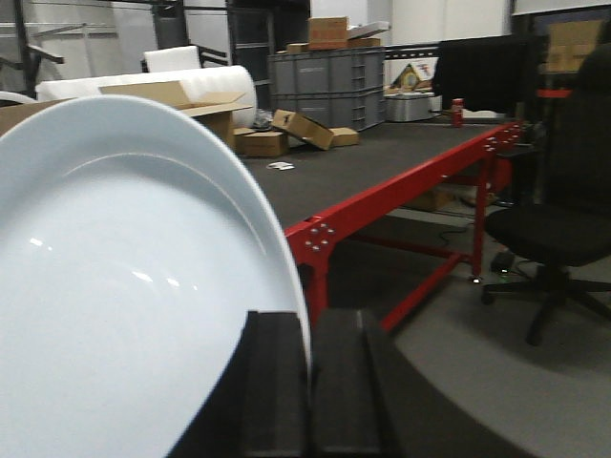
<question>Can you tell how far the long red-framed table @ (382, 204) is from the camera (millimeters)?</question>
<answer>1510 mm</answer>
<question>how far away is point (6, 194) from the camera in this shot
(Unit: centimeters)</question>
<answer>19.4 cm</answer>
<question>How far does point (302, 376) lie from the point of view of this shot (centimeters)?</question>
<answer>9.0 cm</answer>
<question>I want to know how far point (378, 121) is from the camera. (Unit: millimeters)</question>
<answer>2672 mm</answer>
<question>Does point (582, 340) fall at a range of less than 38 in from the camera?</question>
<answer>No</answer>
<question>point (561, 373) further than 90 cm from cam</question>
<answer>Yes</answer>
